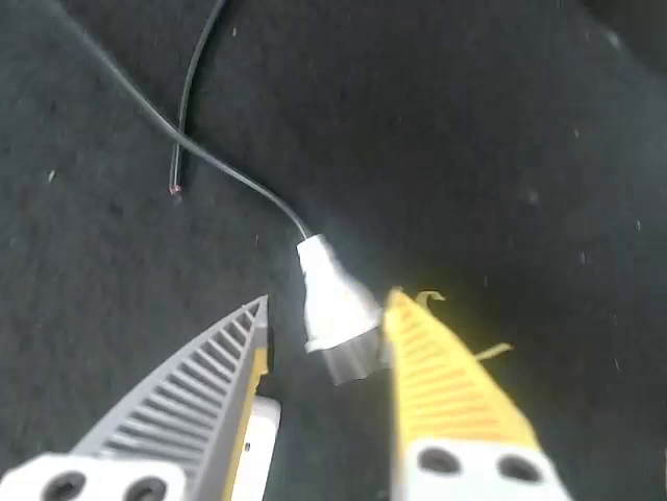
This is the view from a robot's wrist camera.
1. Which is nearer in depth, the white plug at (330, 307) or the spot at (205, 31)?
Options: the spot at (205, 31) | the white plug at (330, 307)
the white plug at (330, 307)
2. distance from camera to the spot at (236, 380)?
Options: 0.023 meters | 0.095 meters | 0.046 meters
0.095 meters
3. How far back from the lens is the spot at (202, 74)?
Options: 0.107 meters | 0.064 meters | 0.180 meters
0.180 meters
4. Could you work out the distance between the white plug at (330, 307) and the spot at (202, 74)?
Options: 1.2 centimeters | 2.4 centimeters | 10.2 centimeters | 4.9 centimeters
10.2 centimeters
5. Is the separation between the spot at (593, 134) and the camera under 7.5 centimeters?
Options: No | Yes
No
